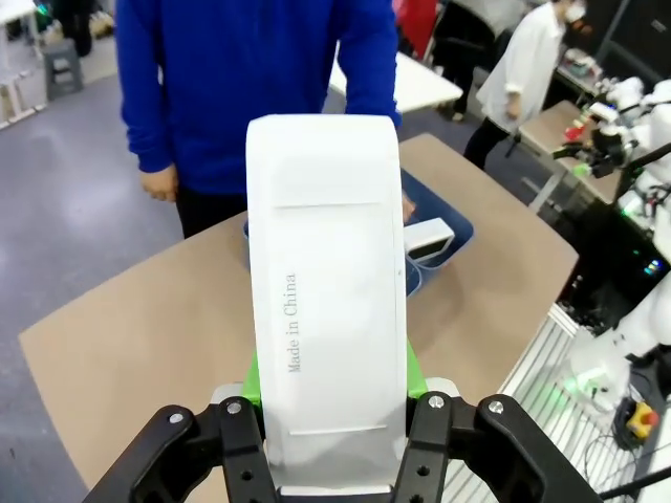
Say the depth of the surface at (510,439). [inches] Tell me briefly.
Maybe 3.4 in.

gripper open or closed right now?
closed on a white object

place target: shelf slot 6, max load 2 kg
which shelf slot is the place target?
slot 6

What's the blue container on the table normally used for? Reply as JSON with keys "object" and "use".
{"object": "blue container", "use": "holding or carrying items"}

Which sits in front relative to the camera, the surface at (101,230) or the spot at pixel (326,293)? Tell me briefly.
The spot at pixel (326,293), I think.

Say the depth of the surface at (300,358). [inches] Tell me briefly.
4.3 in.

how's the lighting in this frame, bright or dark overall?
bright indoor lighting

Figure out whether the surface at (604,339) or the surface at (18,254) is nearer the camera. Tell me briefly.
The surface at (604,339) is nearer the lens.

